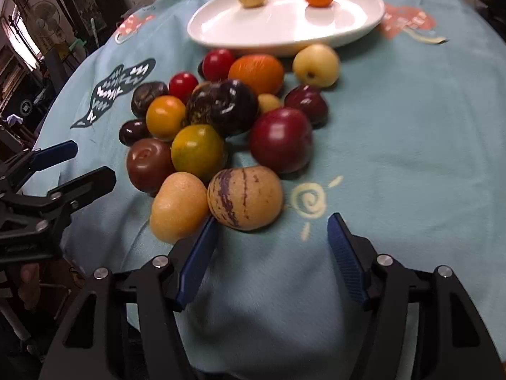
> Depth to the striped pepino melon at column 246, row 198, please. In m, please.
roughly 0.102 metres
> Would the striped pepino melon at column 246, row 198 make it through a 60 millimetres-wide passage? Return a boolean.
true
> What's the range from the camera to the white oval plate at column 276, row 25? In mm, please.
roughly 239 millimetres
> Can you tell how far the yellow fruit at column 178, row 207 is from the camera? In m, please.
roughly 0.103 metres
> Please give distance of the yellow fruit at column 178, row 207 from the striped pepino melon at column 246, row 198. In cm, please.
roughly 3.6 centimetres
